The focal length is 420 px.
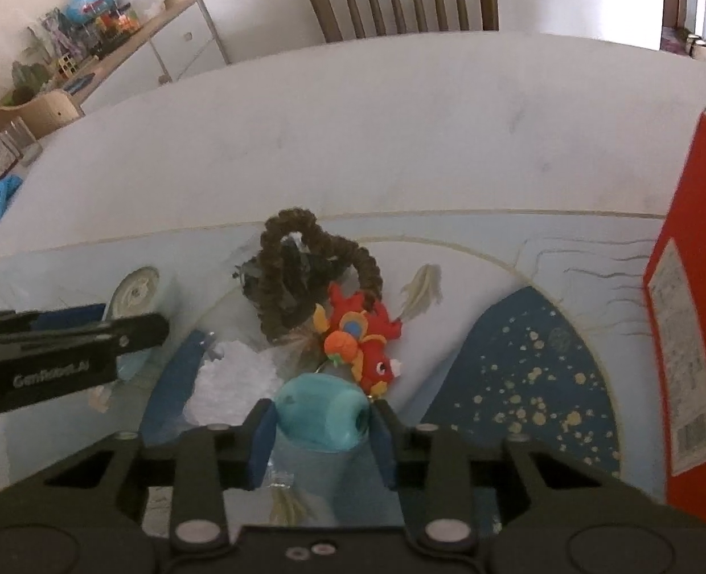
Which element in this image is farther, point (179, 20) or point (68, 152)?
point (179, 20)

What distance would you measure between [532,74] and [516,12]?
82.0 centimetres

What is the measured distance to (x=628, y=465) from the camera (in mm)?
145

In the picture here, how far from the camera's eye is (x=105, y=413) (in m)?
0.22

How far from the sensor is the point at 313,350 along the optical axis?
194 millimetres

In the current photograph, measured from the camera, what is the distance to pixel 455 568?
0.05 meters

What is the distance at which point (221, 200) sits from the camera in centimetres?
31.1

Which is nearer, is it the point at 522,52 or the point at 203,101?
the point at 522,52

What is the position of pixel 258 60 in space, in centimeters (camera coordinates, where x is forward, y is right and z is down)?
(47.2, -11.4, -28.7)

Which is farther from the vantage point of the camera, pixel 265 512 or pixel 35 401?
pixel 265 512

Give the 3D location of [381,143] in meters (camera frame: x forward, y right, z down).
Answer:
(0.307, 0.022, -0.108)

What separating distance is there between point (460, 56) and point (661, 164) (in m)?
0.22

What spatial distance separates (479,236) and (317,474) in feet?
0.51

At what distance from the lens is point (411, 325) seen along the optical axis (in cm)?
21.2

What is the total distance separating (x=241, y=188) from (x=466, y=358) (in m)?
0.21

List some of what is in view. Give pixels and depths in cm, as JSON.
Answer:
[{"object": "teal rounded toy", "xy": [321, 414], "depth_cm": 12.9}]

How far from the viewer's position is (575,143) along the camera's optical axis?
0.27 meters

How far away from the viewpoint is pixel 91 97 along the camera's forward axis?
0.61 m
